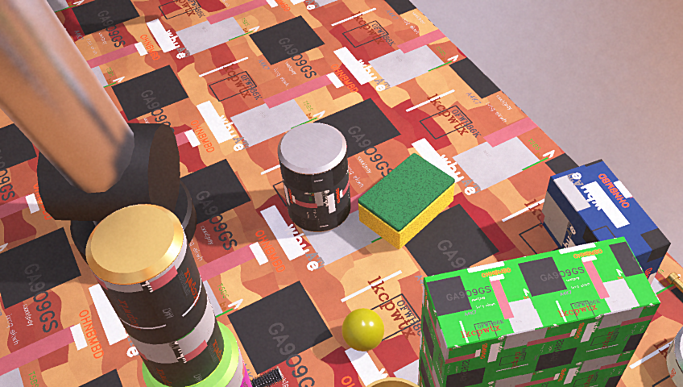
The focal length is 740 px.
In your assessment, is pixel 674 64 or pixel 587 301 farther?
pixel 674 64

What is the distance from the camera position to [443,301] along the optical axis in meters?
0.545

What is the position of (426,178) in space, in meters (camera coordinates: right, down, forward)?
(0.096, -0.017, 0.842)

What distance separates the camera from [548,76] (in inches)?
76.10

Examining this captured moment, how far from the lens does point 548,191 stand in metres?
0.798

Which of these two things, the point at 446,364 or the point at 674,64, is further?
the point at 674,64

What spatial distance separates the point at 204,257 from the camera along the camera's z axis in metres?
0.838

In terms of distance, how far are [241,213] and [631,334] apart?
467mm

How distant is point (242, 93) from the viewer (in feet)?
3.301

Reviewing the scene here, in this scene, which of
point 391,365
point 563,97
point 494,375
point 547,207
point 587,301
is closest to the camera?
point 587,301

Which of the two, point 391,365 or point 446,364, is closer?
point 446,364

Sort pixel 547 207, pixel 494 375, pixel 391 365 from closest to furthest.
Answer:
pixel 494 375 → pixel 391 365 → pixel 547 207

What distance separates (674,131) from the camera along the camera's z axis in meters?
1.787

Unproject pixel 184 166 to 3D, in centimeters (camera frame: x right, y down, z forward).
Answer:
(-19.6, -3.4, 92.8)

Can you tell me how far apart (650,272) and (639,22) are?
1492 mm

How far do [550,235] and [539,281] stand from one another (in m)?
0.291

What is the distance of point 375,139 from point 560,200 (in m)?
0.256

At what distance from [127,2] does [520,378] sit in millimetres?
861

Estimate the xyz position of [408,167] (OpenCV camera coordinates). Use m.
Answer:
(0.077, -0.030, 0.854)

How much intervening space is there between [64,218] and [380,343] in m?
0.353

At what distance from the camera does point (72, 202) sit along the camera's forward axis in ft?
2.464

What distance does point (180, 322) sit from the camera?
0.429 m

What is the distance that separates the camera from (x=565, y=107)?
185.7 centimetres
